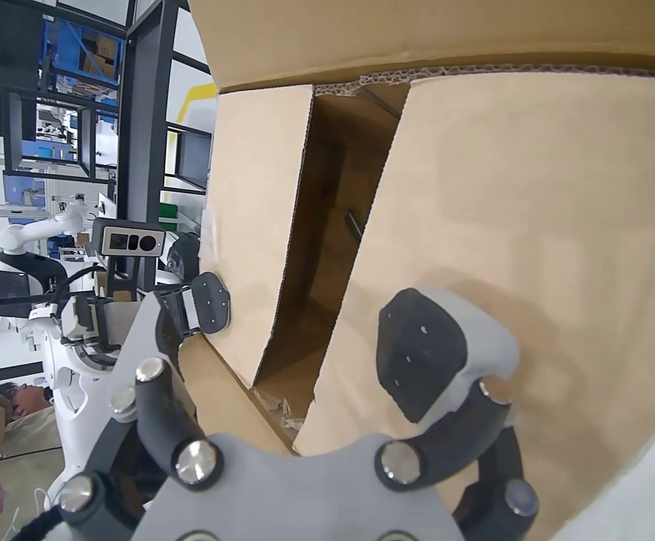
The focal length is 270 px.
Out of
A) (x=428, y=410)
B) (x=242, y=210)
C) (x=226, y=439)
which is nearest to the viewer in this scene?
(x=226, y=439)

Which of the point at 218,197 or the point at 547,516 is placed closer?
the point at 547,516

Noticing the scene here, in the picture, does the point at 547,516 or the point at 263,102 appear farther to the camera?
the point at 263,102

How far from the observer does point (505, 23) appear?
0.277ft

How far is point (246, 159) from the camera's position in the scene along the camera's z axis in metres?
0.212

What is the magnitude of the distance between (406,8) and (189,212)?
2.265m

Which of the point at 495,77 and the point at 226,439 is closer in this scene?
the point at 226,439

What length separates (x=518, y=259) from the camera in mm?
101

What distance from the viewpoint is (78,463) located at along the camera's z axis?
11.85 inches

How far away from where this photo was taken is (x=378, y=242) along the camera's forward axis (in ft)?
0.455

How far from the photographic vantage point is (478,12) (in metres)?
0.087

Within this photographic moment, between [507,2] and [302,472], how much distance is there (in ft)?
0.476

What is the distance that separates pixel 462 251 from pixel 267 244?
5.41 inches

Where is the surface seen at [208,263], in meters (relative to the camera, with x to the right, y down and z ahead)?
(-0.123, -0.004, 0.274)

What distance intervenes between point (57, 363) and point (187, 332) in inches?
6.16

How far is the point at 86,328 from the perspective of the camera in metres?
0.218

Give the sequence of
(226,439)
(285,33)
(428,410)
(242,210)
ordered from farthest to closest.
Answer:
(242,210) > (285,33) > (428,410) > (226,439)

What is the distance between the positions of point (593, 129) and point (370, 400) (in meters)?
0.147

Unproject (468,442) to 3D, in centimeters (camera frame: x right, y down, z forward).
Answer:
(3.3, 4.1, 6.6)

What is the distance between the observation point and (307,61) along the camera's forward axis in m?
0.147

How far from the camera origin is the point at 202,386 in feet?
0.825

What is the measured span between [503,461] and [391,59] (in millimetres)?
152

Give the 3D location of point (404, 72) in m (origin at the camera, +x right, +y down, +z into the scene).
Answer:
(0.035, -0.091, 0.122)
